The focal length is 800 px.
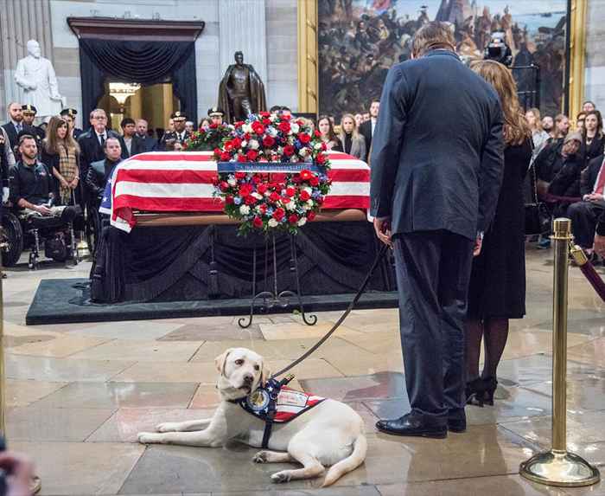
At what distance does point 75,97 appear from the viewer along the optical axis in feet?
57.9

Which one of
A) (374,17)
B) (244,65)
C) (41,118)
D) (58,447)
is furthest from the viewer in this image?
(374,17)

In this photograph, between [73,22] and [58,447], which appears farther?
[73,22]

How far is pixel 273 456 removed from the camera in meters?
3.58

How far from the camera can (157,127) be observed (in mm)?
25281

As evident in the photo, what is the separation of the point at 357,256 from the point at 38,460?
509cm

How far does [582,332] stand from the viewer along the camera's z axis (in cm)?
657

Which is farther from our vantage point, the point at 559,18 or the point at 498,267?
the point at 559,18

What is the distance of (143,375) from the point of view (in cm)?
532

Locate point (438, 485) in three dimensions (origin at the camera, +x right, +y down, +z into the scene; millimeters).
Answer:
(572, 994, 3357)

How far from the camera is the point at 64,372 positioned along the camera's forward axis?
5.44 metres

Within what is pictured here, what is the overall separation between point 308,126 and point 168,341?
2.39 metres

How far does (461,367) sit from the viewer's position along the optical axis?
4051 millimetres

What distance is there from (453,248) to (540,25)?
56.2 feet

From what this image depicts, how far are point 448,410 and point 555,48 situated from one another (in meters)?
17.3

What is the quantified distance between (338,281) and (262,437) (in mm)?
4583

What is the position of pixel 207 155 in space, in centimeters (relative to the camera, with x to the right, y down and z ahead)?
(-95, -93, 801)

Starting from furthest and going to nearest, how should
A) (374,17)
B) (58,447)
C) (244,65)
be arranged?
(374,17) > (244,65) > (58,447)

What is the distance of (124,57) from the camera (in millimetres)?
17688

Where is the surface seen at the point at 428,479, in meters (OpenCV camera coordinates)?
(0.54, 0.99, 3.42)

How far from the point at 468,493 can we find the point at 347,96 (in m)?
16.5

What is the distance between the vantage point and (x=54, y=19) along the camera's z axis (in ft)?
57.1

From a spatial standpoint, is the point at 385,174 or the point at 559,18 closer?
the point at 385,174
